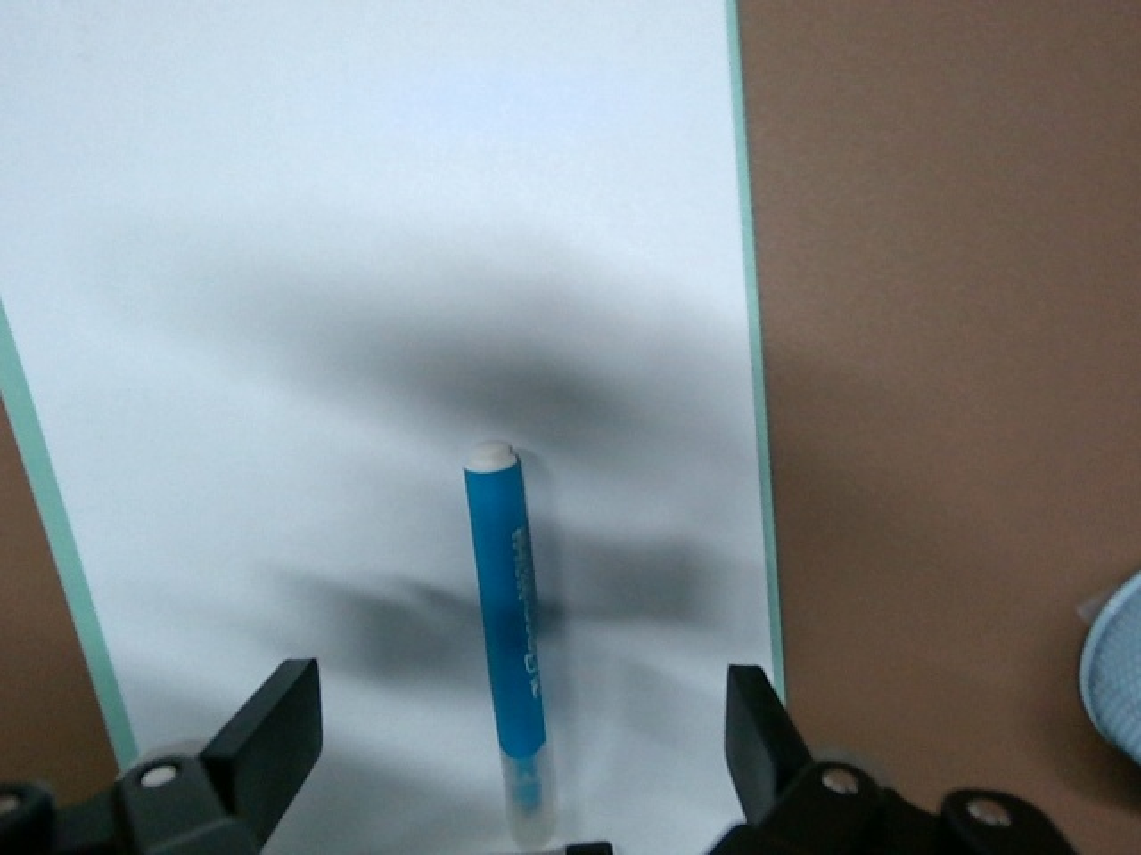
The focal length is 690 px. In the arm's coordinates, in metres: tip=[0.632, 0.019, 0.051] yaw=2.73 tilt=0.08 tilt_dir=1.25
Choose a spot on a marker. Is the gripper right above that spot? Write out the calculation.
Marker: pixel (508, 615)
Going straight down, the gripper lands at: (536, 603)
Offset right in the picture ≈ -0.008 m
Offset up in the picture ≈ -0.001 m
Picture right, in the arm's axes = (cos(yaw), sin(yaw)) = (cos(2.73), sin(2.73)) = (-0.916, 0.400)
Picture up, in the arm's axes = (-sin(yaw), cos(yaw)) = (-0.400, -0.916)
Move = offset right · picture right + offset up · picture up = -0.008 · (-0.916, 0.400) + (-0.001) · (-0.400, -0.916) = (0.008, -0.002) m
New position = tip + move = (0.632, 0.019) + (0.008, -0.002) = (0.640, 0.017) m
Length of the move = √(0.008² + (-0.002)²) = 0.008 m
Lined up (within 0.02 m)? 0.008 < 0.02, so yes
